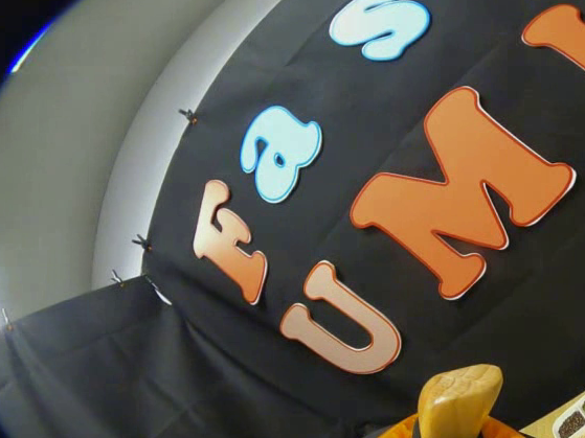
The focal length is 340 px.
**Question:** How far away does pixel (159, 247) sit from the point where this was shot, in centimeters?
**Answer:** 122.2 cm

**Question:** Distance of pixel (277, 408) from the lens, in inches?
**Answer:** 35.4 in

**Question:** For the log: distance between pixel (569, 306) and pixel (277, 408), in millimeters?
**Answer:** 886 mm

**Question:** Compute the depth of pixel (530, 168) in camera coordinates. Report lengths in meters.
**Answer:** 0.484 m

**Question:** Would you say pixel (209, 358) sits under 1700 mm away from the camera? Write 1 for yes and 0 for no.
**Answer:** 1

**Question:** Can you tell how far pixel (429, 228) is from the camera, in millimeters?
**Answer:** 609 mm

